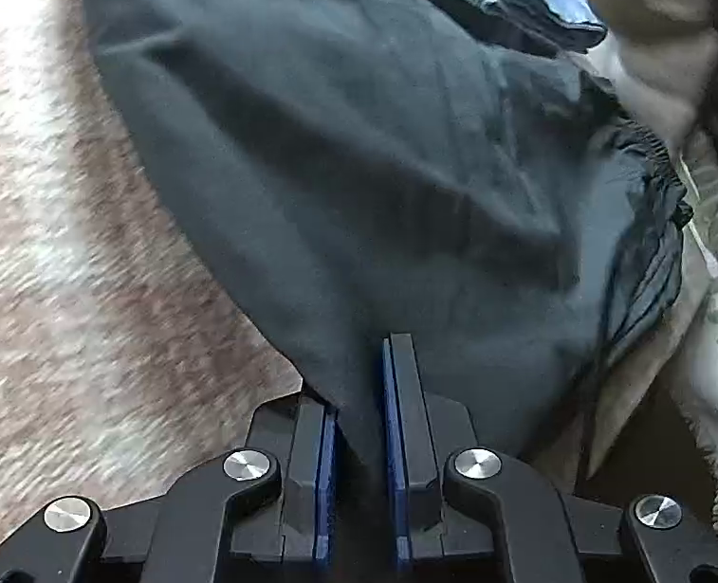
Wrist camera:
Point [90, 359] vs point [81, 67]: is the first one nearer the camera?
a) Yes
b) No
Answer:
a
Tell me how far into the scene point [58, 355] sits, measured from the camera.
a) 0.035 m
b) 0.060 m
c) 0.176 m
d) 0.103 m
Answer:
d
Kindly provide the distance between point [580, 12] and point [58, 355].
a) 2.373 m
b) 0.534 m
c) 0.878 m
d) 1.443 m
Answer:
b
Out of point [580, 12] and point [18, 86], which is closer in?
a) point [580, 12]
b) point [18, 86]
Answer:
b
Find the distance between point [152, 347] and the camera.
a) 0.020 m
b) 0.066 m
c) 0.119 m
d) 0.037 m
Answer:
c
